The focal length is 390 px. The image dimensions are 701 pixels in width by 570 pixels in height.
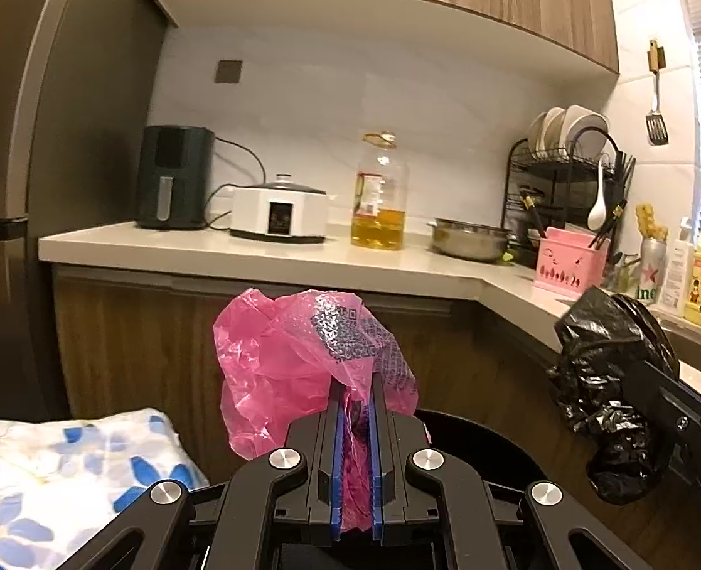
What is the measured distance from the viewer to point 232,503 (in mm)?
62

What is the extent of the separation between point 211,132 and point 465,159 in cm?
86.7

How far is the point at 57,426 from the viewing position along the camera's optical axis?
1.114ft

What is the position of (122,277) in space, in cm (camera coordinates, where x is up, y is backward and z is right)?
(1.7, -69.8, -47.6)

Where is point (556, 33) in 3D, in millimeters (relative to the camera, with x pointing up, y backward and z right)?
(786, -868, 636)

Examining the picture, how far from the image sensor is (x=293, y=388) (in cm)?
12.5

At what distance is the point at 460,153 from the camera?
1273 mm

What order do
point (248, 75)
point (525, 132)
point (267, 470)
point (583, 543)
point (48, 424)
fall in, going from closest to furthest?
point (583, 543) < point (267, 470) < point (48, 424) < point (248, 75) < point (525, 132)

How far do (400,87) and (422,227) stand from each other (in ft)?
1.66

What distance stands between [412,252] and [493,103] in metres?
0.70

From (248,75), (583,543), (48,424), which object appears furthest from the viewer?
(248,75)

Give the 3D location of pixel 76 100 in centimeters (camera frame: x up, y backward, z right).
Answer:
(44.8, -66.6, -66.3)

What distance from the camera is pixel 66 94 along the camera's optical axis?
61.8cm

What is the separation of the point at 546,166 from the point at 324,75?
808mm

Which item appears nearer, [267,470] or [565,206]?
[267,470]

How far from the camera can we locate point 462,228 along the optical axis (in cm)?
110.2

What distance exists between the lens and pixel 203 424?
2.570ft

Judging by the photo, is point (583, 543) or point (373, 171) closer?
point (583, 543)

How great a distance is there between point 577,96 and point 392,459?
158.9cm

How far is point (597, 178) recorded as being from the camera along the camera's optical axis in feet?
3.26

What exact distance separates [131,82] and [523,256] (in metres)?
1.40

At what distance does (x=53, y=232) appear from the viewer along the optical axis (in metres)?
0.69
